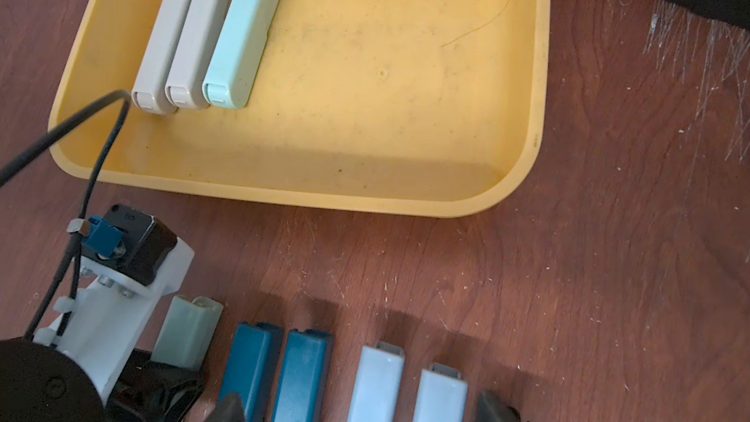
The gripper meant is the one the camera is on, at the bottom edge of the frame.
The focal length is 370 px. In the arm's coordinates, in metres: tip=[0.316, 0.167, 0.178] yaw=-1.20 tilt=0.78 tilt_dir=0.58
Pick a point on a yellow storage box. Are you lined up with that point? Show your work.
Yellow storage box: at (535, 68)
Going straight down, the gripper lands at: (416, 360)
Offset right in the image ~ 0.078 m
Offset up in the image ~ 0.151 m
Image right, in the arm's axes = (cos(yaw), sin(yaw)) = (cos(-1.20), sin(-1.20)) = (0.362, -0.932)
Image up, in the arm's axes = (-sin(yaw), cos(yaw)) = (0.932, 0.362)
Move = offset right * image right + offset up * image up = 0.078 * (0.362, -0.932) + 0.151 * (0.932, 0.362) = (0.169, -0.018) m
Target = tip + move = (0.316, 0.167) + (0.169, -0.018) = (0.485, 0.149) m
Length of the move = sqrt(0.169**2 + (-0.018)**2) = 0.170 m
Lined up (within 0.02 m)? 0.170 >= 0.02, so no
